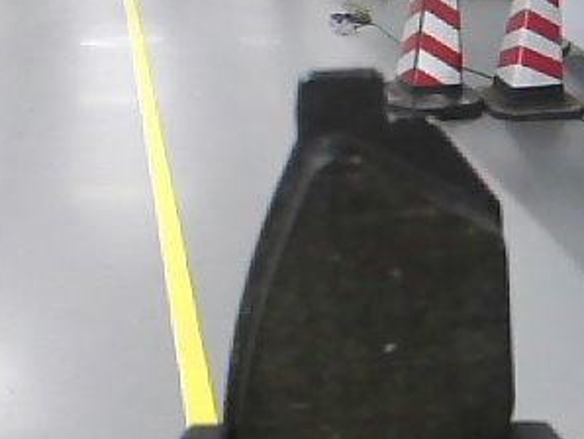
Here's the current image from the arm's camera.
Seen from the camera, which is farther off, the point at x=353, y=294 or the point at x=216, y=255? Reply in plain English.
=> The point at x=216, y=255, by depth.
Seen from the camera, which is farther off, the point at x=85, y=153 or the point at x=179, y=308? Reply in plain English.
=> The point at x=85, y=153, by depth.
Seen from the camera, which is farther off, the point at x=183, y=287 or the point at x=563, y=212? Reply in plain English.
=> The point at x=563, y=212, by depth.
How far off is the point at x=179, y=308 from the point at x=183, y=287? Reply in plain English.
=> Approximately 0.3 feet.
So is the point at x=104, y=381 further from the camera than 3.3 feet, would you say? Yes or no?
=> yes
